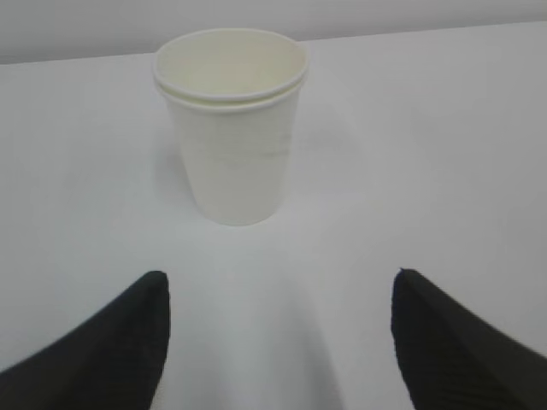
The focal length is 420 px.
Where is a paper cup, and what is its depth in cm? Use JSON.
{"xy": [230, 128], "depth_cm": 18.9}
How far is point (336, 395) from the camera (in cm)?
16.6
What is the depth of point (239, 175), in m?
0.212
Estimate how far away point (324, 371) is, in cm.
17.4
